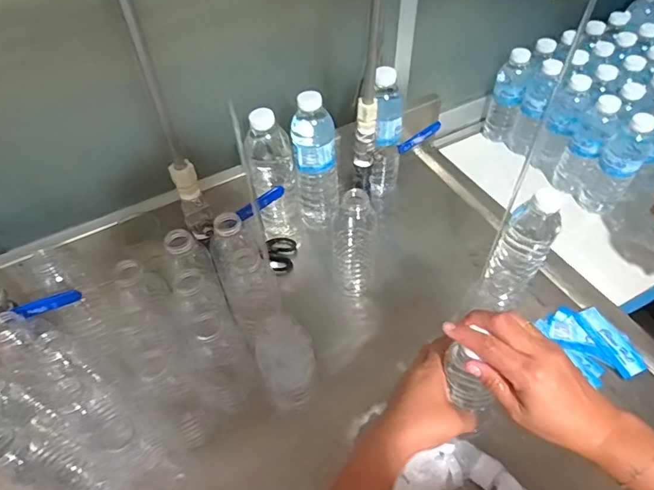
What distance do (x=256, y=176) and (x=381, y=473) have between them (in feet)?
1.37

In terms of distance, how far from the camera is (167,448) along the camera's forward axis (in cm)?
50.9

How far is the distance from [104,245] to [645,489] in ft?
2.10

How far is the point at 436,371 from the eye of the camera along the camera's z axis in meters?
0.44

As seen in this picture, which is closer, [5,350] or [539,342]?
[539,342]

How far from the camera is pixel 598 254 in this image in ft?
2.46

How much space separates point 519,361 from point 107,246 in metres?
0.53

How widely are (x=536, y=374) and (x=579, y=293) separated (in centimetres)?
32.9

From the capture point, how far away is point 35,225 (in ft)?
2.22

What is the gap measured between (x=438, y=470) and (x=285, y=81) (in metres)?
0.60

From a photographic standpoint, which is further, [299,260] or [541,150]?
[541,150]

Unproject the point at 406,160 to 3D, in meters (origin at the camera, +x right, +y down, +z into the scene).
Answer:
(0.141, -0.149, 0.811)

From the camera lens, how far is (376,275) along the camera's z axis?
66.2 centimetres

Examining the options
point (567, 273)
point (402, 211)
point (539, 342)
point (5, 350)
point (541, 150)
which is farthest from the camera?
point (541, 150)

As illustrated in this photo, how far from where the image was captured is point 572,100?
2.490 ft

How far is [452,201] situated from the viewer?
2.497ft

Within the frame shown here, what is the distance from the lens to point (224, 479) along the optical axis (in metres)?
0.51

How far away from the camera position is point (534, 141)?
2.744ft

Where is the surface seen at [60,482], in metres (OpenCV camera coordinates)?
(-0.278, 0.248, 0.467)

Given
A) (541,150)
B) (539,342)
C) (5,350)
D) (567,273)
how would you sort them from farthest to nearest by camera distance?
(541,150)
(567,273)
(5,350)
(539,342)

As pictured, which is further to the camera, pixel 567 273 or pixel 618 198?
pixel 618 198

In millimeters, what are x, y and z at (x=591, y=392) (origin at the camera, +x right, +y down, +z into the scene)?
(219, 122, 376)

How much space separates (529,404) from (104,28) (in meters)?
0.73
